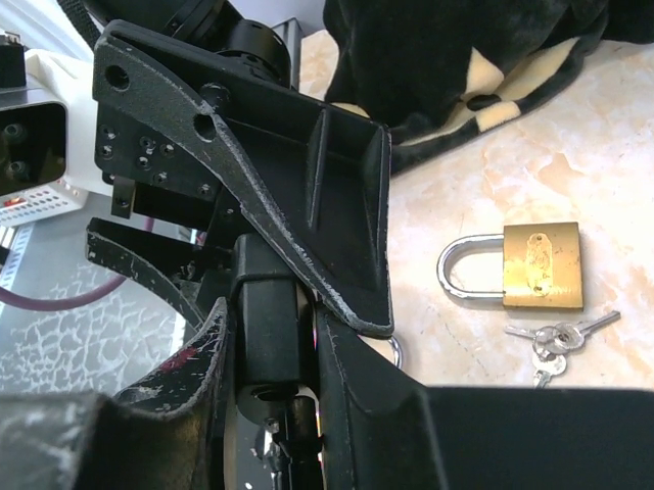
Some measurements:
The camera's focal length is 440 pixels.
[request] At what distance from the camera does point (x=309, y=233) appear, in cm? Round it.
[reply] 13 centimeters
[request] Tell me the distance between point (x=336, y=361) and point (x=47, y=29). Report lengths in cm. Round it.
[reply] 33 centimeters
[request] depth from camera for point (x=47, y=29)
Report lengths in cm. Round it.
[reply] 29 centimeters
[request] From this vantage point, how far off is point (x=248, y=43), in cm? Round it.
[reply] 23 centimeters
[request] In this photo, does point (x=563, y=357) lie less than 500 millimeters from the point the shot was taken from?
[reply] Yes
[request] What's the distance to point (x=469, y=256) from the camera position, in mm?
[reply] 367 millimeters
